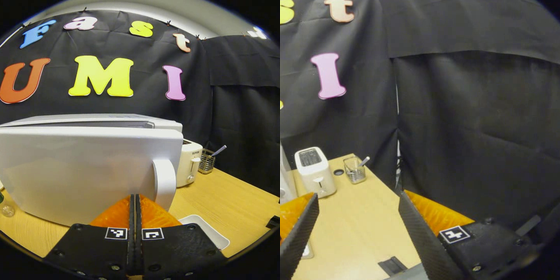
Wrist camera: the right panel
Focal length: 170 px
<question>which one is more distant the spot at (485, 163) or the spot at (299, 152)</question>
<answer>the spot at (485, 163)</answer>
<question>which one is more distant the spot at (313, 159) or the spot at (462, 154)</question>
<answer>the spot at (462, 154)</answer>
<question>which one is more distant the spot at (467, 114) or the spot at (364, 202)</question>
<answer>the spot at (467, 114)</answer>
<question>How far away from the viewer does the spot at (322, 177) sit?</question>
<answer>0.50 m</answer>
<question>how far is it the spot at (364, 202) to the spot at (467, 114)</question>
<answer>0.62 m</answer>
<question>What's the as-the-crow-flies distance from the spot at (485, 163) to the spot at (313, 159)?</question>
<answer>0.79 m</answer>
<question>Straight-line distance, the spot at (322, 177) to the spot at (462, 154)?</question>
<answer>0.67 m</answer>
